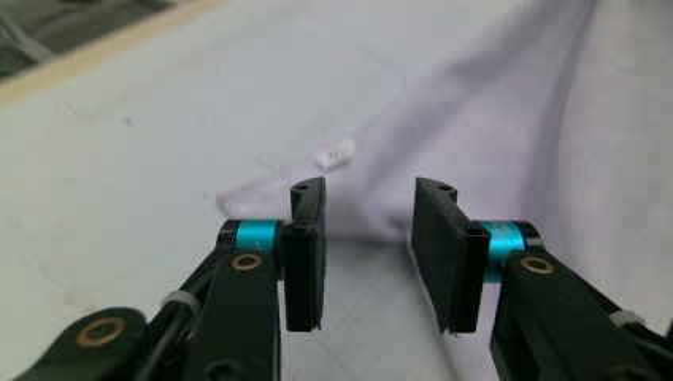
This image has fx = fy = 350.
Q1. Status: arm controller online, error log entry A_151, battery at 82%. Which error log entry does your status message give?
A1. Entry A_151

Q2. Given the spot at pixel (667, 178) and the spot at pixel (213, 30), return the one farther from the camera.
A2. the spot at pixel (213, 30)

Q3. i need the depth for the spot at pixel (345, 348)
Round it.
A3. 17 centimetres

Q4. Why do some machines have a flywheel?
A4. A flywheel stores rotational energy and helps keep a machine's speed steady.

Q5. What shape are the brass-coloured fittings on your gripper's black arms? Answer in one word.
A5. Round

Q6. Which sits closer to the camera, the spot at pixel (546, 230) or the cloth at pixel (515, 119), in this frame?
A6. the spot at pixel (546, 230)

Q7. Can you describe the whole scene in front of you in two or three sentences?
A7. My two black gripper fingers, with bright blue cylindrical parts beside them, are open over a pale, slightly marked surface. A light lavender cloth with a small white tag lies across it, rising in folds on the right. A tan edge runs along the surface at the upper left, with a darker, blurry area beyond it.

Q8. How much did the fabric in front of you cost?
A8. I can't tell what the fabric cost from a photo.

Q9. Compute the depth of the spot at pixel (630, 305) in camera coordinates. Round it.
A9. 18 centimetres

